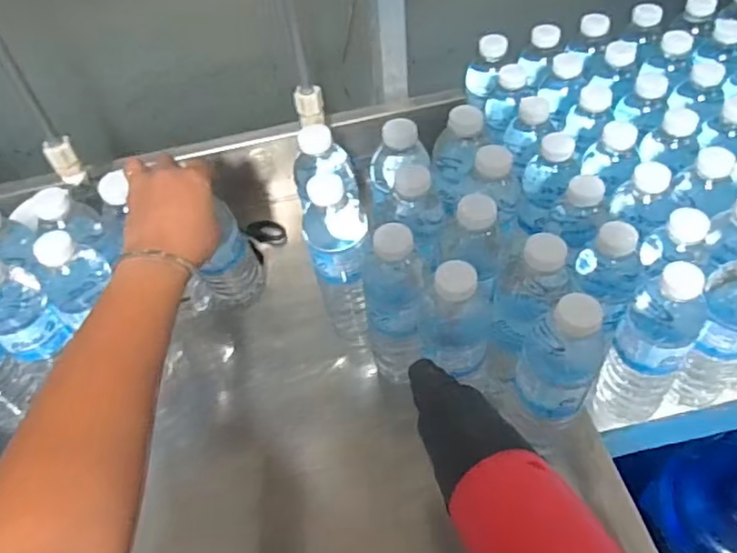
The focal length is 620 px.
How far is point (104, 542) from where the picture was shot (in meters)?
0.30

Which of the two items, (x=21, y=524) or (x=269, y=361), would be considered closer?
(x=21, y=524)

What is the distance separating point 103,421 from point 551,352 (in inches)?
12.37

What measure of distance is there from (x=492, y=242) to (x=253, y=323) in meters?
0.29

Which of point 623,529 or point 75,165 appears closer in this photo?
point 623,529

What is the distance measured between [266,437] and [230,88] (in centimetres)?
43.7

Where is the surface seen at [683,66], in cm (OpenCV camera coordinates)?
(34.9, -23.2, 69.0)

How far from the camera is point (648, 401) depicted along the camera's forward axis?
60.2cm

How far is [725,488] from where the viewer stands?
0.98 meters

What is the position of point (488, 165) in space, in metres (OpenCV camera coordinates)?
(0.102, -0.095, 0.530)

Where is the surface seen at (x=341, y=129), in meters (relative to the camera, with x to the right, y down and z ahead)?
(-0.032, -0.171, 0.726)

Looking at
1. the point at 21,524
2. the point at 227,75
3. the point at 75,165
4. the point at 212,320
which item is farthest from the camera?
the point at 227,75

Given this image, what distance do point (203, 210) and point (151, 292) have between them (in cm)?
9.0

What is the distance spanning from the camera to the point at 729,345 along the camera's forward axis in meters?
0.52

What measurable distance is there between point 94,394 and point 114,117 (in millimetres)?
527

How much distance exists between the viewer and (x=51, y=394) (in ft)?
1.08

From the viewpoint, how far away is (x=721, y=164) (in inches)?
22.07

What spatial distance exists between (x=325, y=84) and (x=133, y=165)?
1.139 ft

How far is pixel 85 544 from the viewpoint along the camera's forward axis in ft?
0.97

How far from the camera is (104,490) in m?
0.32

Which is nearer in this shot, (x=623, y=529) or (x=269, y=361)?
(x=623, y=529)

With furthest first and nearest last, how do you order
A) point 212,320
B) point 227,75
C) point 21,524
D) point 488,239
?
point 227,75 → point 212,320 → point 488,239 → point 21,524

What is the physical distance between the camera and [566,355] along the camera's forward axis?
1.534 feet
